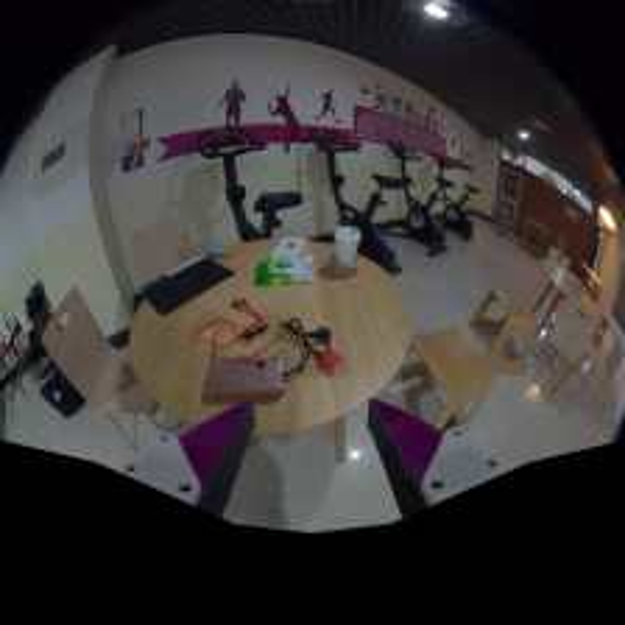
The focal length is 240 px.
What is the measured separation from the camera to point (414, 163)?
3.185m

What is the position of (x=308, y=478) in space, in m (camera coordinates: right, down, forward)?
(-0.021, 0.812, 0.983)

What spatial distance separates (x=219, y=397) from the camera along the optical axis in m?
0.448

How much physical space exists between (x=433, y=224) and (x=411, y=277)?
3.358 ft

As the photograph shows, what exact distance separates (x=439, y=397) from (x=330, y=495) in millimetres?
901

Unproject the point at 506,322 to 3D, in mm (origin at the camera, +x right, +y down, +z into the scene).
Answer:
(1292, 72, 1238)

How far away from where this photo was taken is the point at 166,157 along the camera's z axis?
4.730 feet

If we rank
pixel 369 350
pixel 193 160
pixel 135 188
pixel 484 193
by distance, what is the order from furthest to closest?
pixel 484 193
pixel 193 160
pixel 135 188
pixel 369 350

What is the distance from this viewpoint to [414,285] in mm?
2387

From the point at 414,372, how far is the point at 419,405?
0.252 metres

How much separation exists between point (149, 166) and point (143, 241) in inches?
33.23

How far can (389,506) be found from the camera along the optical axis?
0.846 meters

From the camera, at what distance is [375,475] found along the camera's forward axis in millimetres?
987

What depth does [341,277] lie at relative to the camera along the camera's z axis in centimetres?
84.6

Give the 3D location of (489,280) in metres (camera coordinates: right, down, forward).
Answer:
(2.377, -0.418, 2.619)

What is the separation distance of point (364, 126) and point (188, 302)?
2994mm

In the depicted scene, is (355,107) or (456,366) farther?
(355,107)

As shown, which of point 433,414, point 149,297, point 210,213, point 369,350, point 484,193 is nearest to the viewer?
point 369,350

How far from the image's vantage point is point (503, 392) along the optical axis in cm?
130.6

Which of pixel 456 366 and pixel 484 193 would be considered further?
pixel 484 193

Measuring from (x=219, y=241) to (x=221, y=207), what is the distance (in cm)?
34.1

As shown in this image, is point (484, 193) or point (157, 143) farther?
point (484, 193)

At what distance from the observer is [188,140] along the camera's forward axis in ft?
4.838
